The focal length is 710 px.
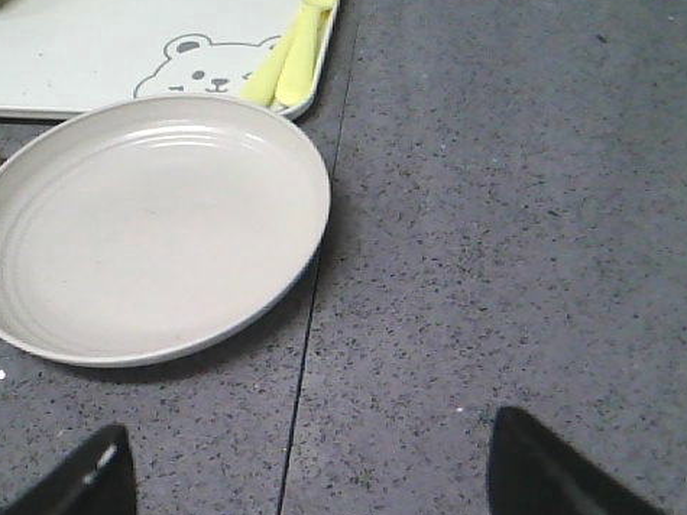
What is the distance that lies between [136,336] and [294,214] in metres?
0.106

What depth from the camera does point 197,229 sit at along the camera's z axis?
0.399 m

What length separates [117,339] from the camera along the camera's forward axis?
1.138ft

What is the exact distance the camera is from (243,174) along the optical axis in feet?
1.383

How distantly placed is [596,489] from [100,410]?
0.923 ft

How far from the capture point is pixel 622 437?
305 millimetres

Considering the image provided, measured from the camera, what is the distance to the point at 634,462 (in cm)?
29.8

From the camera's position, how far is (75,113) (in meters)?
0.464

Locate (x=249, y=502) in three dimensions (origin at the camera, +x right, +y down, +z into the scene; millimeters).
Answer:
(-39, 102, 292)

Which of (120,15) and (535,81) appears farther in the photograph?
(120,15)

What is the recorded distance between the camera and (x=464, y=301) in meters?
0.357

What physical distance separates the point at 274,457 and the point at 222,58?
0.312 meters

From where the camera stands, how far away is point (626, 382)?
322 millimetres

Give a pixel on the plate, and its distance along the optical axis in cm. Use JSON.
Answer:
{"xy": [143, 226], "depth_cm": 40.3}

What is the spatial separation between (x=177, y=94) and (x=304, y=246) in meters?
0.152

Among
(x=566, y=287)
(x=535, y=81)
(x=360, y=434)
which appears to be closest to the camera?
(x=360, y=434)

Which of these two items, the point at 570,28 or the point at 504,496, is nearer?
the point at 504,496

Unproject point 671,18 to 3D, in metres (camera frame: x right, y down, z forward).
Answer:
(0.226, -0.165, 0.513)
